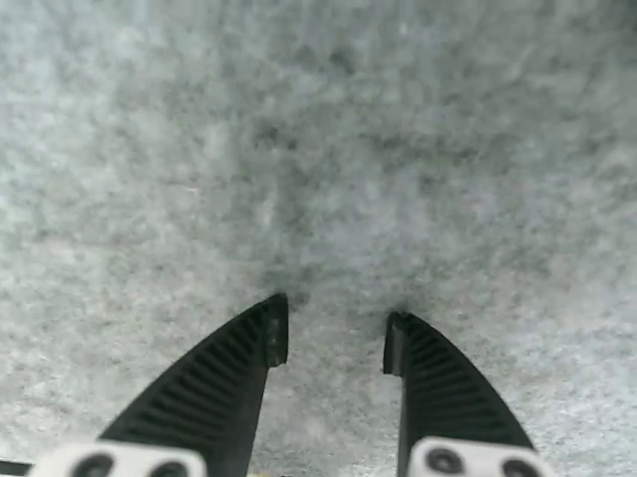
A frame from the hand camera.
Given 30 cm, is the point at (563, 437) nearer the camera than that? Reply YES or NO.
YES
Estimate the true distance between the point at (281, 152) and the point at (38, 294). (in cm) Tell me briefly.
Best guess: 8.3 cm.
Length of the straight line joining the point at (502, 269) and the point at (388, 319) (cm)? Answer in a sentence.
It's about 3.1 cm.
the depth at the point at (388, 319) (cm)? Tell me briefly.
Approximately 11.9 cm.
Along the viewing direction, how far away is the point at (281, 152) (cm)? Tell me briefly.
About 8.9 cm from the camera.
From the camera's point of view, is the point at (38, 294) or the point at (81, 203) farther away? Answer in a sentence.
It would be the point at (38, 294).
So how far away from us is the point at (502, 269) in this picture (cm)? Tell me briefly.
Looks like 10.6 cm.
